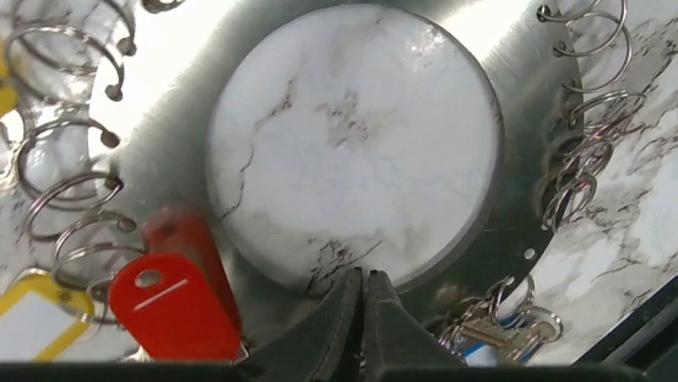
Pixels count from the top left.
Prompt: how much do we shift the wrist sideways to center the fingers on the yellow tag at <37, 318>
Measure in cm. Round it.
Response: 9 centimetres left.

